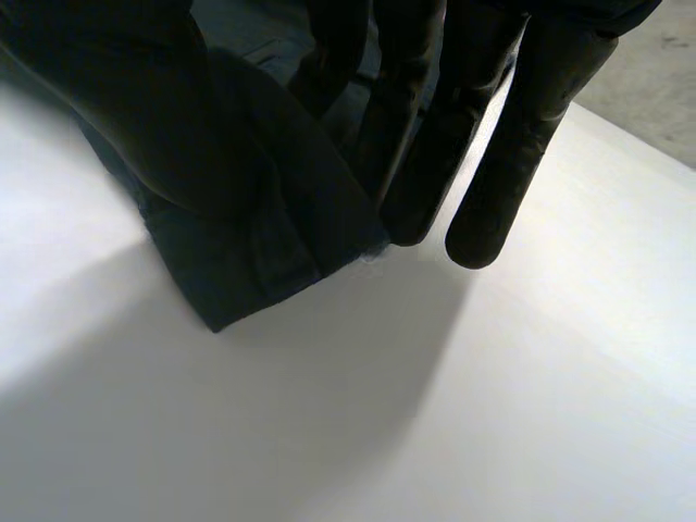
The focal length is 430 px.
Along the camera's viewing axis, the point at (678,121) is 0.554 m out.
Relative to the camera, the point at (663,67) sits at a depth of 0.537 m.
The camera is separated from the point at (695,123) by 0.547 m.
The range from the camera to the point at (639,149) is 0.559 m.
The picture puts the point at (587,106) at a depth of 0.592 m.
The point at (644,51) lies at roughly 0.538 m from the camera.
